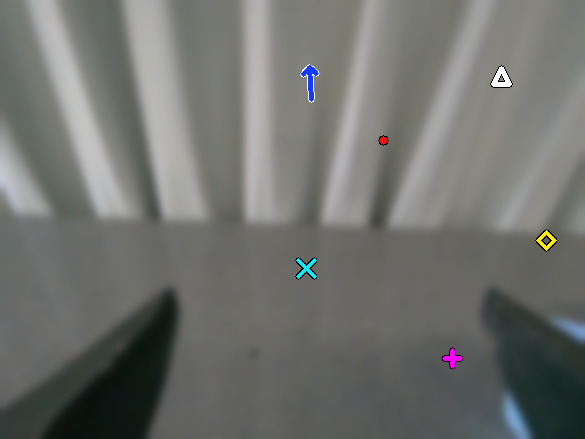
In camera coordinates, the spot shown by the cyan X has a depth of 0.551 m.
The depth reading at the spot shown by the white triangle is 0.515 m.
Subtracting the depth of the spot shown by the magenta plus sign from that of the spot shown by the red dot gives 0.148 m.
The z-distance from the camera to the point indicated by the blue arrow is 0.514 m.
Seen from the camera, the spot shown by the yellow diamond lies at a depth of 0.626 m.
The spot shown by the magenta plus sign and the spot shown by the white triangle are 0.395 m apart.
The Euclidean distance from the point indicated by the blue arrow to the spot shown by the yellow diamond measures 0.498 m.
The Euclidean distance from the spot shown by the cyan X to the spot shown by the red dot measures 0.229 m.
